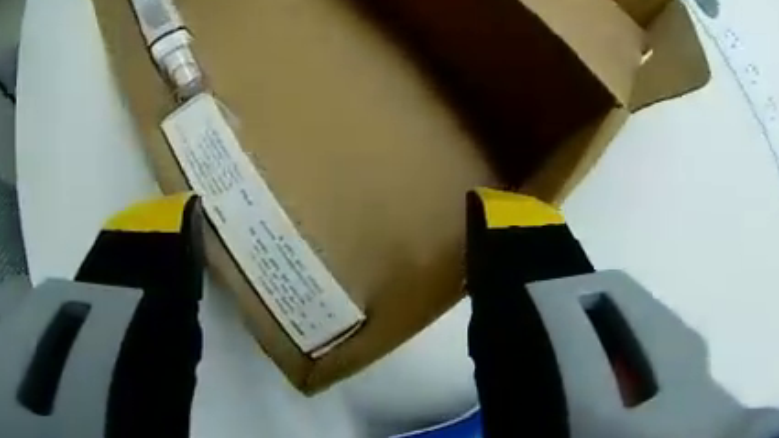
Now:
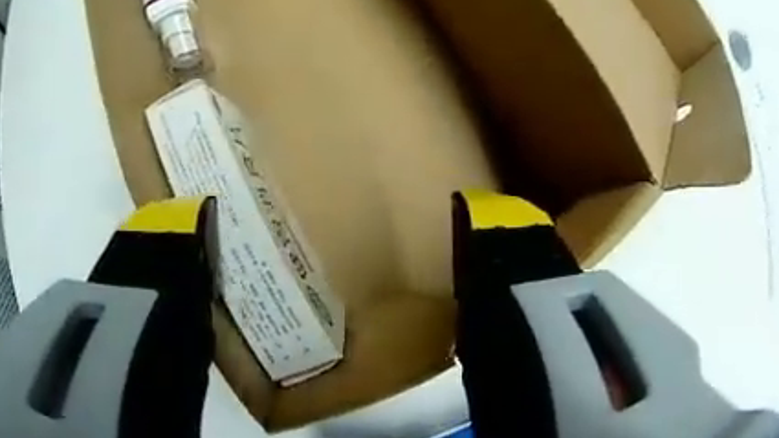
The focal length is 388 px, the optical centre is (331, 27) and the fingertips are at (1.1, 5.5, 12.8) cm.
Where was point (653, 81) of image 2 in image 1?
[617, 40]
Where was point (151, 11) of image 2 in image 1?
[155, 50]
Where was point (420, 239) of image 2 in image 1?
[417, 211]
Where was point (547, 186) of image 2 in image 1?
[528, 144]
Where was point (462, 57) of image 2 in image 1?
[435, 49]
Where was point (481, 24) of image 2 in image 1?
[445, 15]
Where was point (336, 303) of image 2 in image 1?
[349, 272]
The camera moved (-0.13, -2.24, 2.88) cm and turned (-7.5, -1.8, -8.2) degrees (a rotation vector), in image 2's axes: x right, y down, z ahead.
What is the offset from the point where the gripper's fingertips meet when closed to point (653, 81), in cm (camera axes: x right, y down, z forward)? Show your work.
Same point in image 1: (617, 40)
Lens distortion: too large to triangulate
Estimated depth ≈ 13.3 cm
Right of the camera ≈ 15.1 cm
Down from the camera ≈ 2.5 cm
Offset = (right, down, depth) − fingertips = (15.1, 2.5, 13.3) − (1.1, 5.5, 12.8) = (14.0, -3.0, 0.5) cm
Would closing now pinch that exact spot? no
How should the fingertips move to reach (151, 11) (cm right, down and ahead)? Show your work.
Same point in image 1: (155, 50)
Lens distortion: small
Without the rotation = (155, 50) rotated by (7.5, 1.8, 8.2) degrees = (171, -25)
Shift in y = -25 − 11 = -36 px
Pixels from centre = -25 − 27 = -52 px
Depth = (focal length × move down − pixels from centre × move ahead) ÷ shift = (388 × (-2.24) − (-52) × 2.88) ÷ (-36) = (-869.12 − (-149.76)) ÷ (-36) = -719.36 ÷ (-36) = 20.0 cm
Right of the camera ≈ -10.1 cm
Down from the camera ≈ -0.9 cm
Offset = (right, down, depth) − fingertips = (-10.1, -0.9, 20.0) − (1.1, 5.5, 12.8) = (-11.2, -6.4, 7.2) cm
Would closing now pinch that exact spot? no
